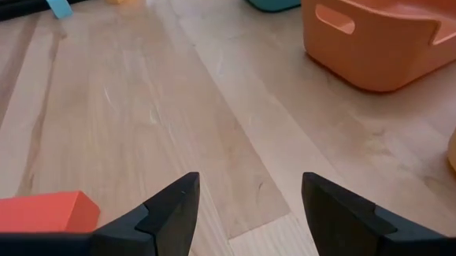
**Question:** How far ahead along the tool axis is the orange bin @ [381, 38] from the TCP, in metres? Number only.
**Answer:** 0.113

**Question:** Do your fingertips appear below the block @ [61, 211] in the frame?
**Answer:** no

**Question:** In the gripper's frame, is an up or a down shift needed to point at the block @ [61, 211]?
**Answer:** down

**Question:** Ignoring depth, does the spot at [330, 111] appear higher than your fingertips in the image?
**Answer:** yes

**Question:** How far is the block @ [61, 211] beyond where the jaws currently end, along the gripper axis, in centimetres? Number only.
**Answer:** 3.9

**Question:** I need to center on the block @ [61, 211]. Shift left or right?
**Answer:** left

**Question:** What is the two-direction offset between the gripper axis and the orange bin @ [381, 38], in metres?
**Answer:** 0.108 right and 0.059 up

